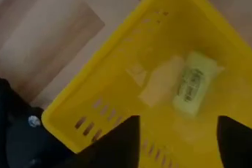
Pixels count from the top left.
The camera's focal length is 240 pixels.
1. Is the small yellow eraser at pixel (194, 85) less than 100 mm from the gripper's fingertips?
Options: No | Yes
Yes
